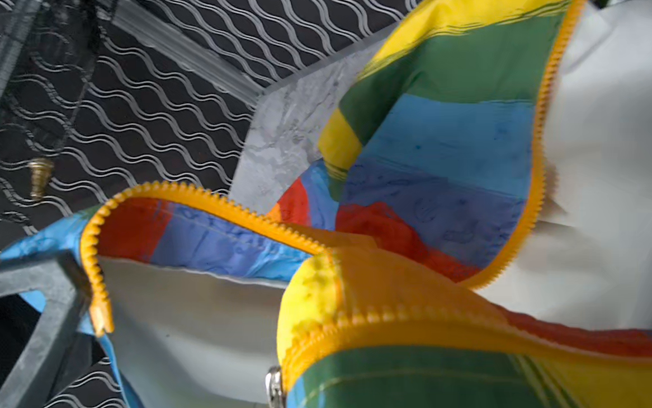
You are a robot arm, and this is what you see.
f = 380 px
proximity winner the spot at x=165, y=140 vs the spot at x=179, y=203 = spot at x=179, y=203
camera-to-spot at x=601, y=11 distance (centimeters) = 21.1
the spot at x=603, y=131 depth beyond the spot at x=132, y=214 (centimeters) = 5.8
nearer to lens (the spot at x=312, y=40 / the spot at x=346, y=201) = spot at x=346, y=201
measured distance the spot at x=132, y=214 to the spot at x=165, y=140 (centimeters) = 61.6
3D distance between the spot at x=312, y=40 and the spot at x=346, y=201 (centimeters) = 37.3
